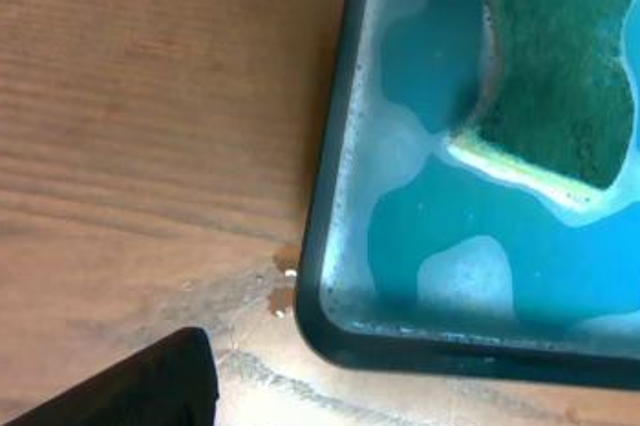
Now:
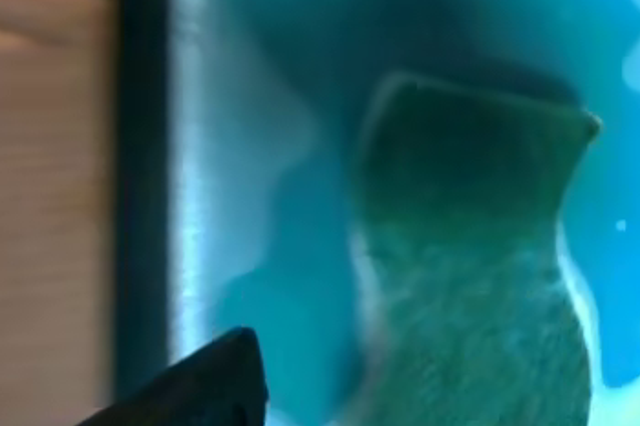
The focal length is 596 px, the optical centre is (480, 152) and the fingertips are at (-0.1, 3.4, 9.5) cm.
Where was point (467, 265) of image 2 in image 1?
[566, 22]
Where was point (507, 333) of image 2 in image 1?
[585, 75]
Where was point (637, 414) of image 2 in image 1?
out of view
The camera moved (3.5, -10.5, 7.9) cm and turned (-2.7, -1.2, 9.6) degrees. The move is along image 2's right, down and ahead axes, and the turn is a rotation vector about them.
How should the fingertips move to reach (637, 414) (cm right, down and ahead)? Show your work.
In image 1: out of view, so can't triangulate
Depth ~ 19.8 cm
Right of the camera = (x - centre x) * depth / focal length = (637 - 480) * 19.8 / 596 = 5.2 cm
Down from the camera = (y - centre y) * depth / focal length = (414 - 152) * 19.8 / 596 = 8.7 cm
From the fingertips = (right, down, depth) - fingertips = (5.2, 8.7, 19.8) - (-0.1, 3.4, 9.5) = (5.3, 5.3, 10.3) cm
Between the fingers? no
